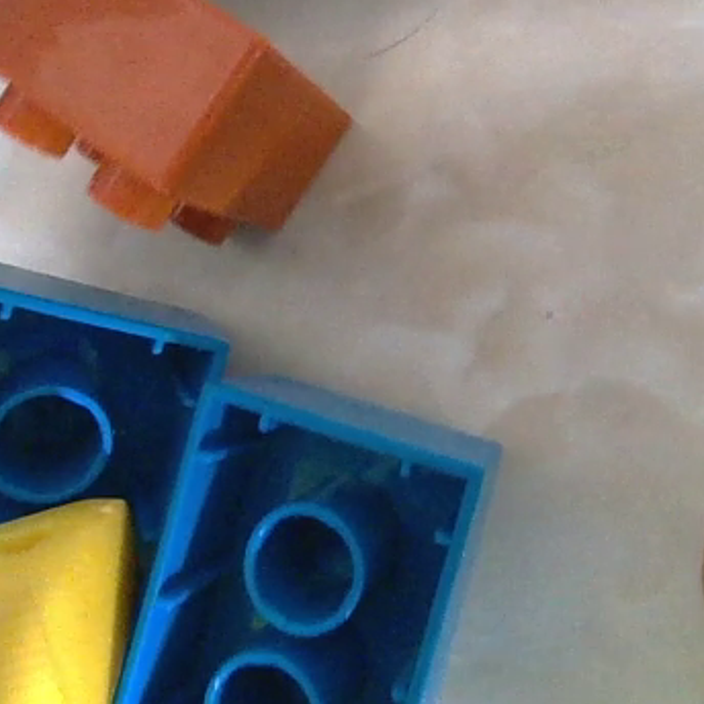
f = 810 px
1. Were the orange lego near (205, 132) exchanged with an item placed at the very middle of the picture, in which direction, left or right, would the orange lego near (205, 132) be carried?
right
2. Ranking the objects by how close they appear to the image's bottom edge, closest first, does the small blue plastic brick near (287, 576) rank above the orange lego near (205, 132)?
yes
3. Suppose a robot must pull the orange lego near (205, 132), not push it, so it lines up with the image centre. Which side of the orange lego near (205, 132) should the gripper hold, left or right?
right
